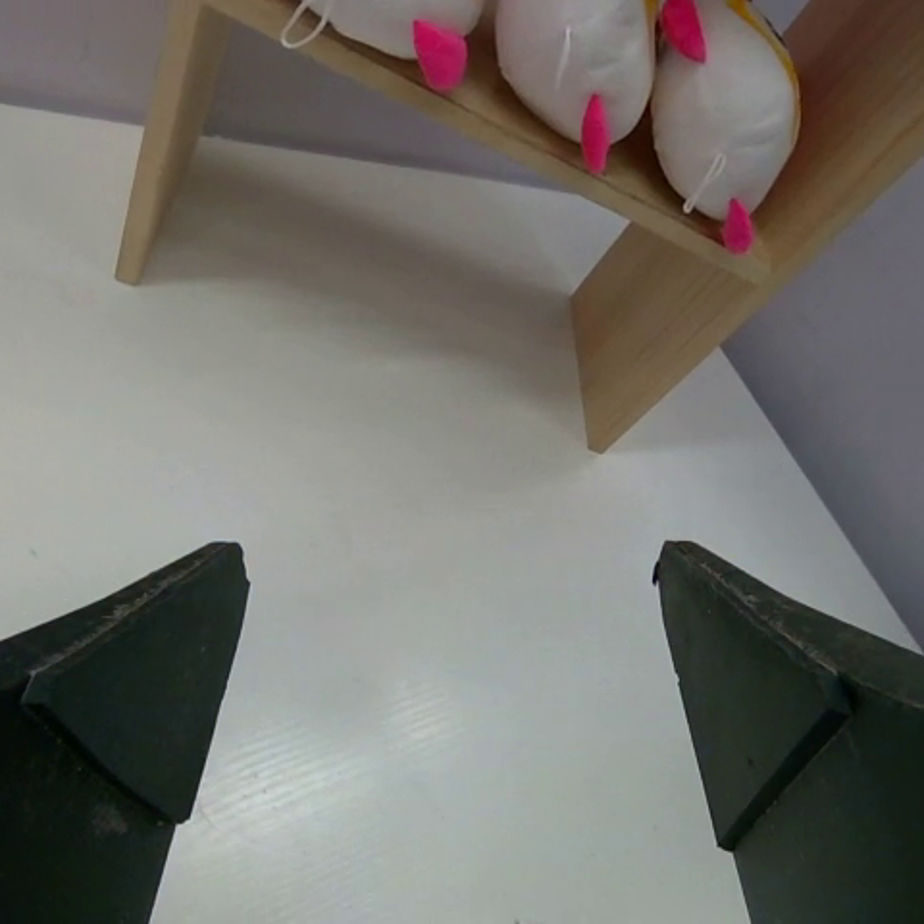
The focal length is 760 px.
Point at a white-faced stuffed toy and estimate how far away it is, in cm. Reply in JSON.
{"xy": [576, 58], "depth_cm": 37.6}
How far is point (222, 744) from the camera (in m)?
0.377
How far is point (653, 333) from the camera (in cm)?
60.8
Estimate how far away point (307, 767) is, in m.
0.391
